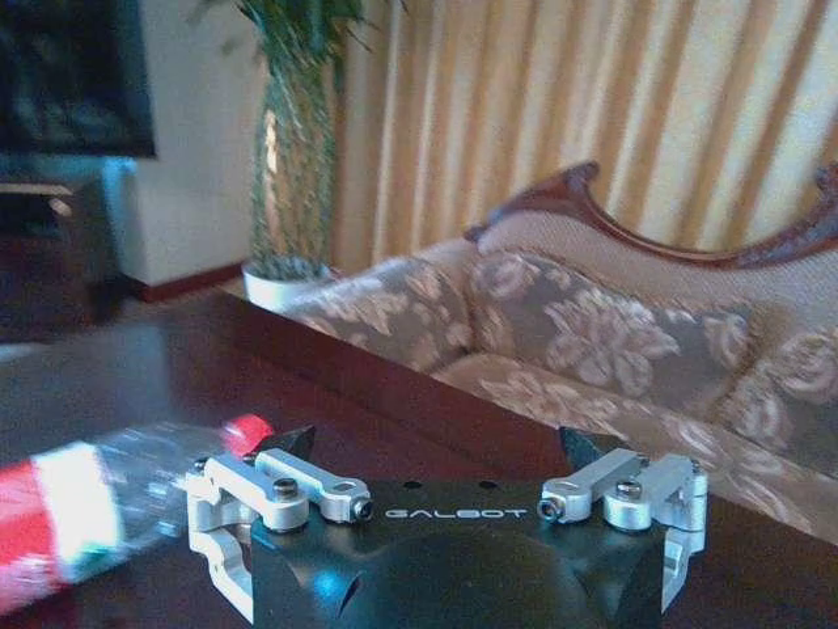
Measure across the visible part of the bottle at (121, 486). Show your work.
Physical size ≈ 6.3 cm
Endpoints: (101, 436), (147, 548)
Apparent size = √((147 − 101)² + (548 − 436)²) = 121 px
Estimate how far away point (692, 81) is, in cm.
167.1
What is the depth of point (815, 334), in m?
1.066
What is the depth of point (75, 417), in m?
0.374
